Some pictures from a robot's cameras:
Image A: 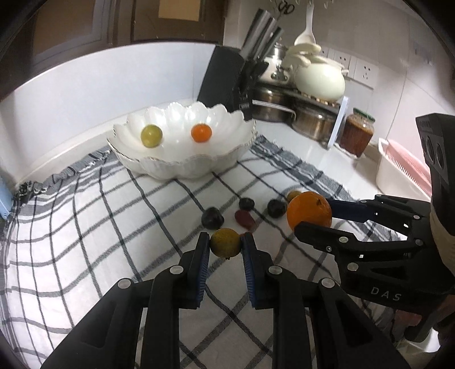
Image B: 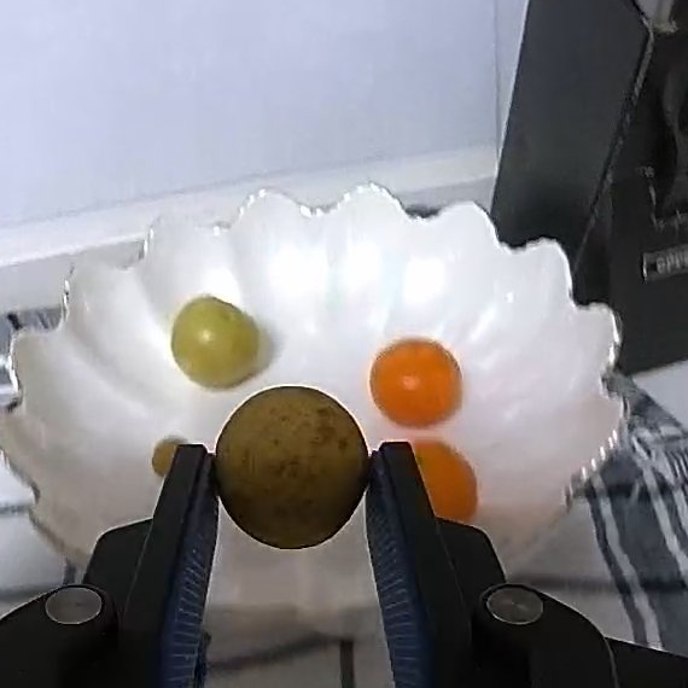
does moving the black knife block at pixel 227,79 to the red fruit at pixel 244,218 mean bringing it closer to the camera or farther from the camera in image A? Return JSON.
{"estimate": "closer"}
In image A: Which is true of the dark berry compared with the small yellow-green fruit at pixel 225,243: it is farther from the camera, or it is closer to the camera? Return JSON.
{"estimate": "farther"}
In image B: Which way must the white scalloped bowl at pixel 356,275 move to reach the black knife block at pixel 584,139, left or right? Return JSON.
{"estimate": "right"}
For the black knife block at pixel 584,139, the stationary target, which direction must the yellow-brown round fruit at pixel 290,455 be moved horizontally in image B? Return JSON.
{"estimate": "right"}
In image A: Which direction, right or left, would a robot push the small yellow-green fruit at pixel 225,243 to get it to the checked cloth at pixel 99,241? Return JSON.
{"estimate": "left"}
